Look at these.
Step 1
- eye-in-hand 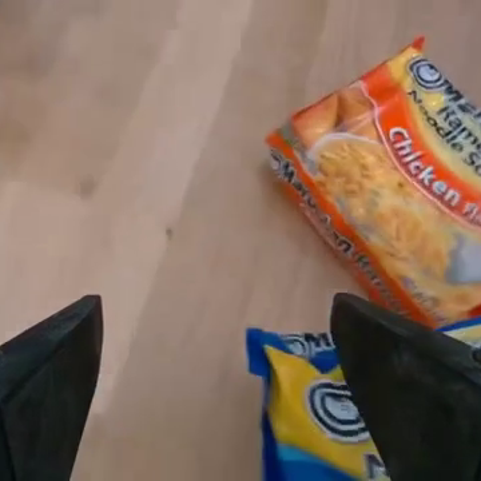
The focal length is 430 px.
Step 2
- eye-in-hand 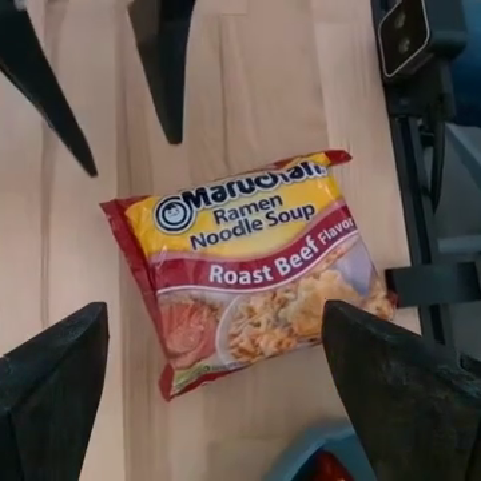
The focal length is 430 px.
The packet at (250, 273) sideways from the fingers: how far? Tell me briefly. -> 1.0 inches right.
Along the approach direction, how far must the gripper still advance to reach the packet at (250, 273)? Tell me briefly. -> Around 4.4 inches forward.
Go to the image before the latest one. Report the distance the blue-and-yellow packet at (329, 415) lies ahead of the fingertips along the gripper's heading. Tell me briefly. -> Close to 0.5 inches.
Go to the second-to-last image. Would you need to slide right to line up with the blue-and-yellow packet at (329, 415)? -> Yep
